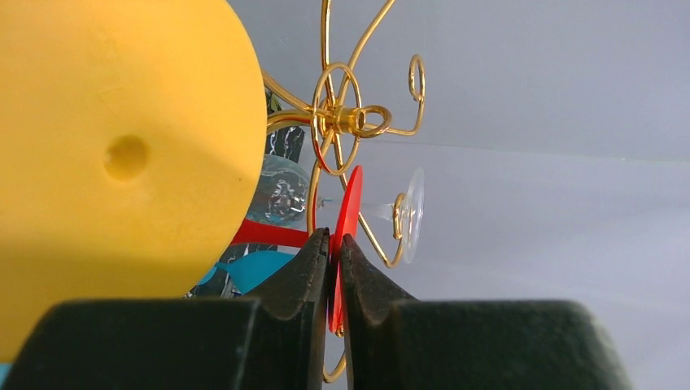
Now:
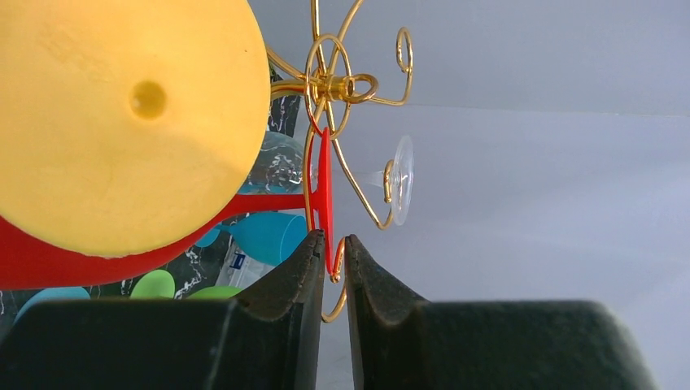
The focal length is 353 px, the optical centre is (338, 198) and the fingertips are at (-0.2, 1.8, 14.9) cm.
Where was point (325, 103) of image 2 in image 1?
[333, 136]
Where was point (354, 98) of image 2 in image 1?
[364, 132]
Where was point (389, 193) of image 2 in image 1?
[398, 229]
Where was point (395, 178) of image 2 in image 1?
[404, 212]
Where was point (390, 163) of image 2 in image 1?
[401, 197]
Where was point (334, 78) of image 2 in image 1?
[344, 109]
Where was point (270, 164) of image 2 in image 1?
[272, 192]
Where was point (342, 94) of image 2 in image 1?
[351, 127]
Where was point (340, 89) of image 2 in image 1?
[350, 122]
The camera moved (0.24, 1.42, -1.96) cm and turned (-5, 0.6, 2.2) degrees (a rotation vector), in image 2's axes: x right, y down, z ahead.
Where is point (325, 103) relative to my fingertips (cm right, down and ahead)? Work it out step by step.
In image 1: (333, 136)
Lens distortion: small
Without the rotation = (333, 136) rotated by (5, -0.6, -2.2) degrees = (326, 104)
Disparity in x = 326 − 325 = 1 px, too small to triangulate
Depth by eye ≈ 19.8 cm
Right of the camera = (x − centre x) × depth / focal length = (325 − 338) × 19.8 / 353 = -0.7 cm
Down from the camera = (y − centre y) × depth / focal length = (103 − 198) × 19.8 / 353 = -5.3 cm
From the fingertips = (right, down, depth) − fingertips = (-0.7, -5.3, 19.8) − (-0.2, 1.8, 14.9) = (-0.5, -7.1, 4.9) cm
If I closed now, would that point be between the fingertips? no
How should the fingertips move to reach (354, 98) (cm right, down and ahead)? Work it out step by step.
In image 1: (364, 132)
Lens distortion: small
Without the rotation = (364, 132) rotated by (5, -0.6, -2.2) degrees = (358, 99)
Disparity in x = 358 − 354 = 4 px, too small to triangulate
Depth by eye ≈ 19.1 cm
Right of the camera = (x − centre x) × depth / focal length = (354 − 338) × 19.1 / 353 = 0.9 cm
Down from the camera = (y − centre y) × depth / focal length = (98 − 198) × 19.1 / 353 = -5.4 cm
From the fingertips = (right, down, depth) − fingertips = (0.9, -5.4, 19.1) − (-0.2, 1.8, 14.9) = (1.1, -7.2, 4.2) cm
If I closed now, would that point be between the fingertips? no
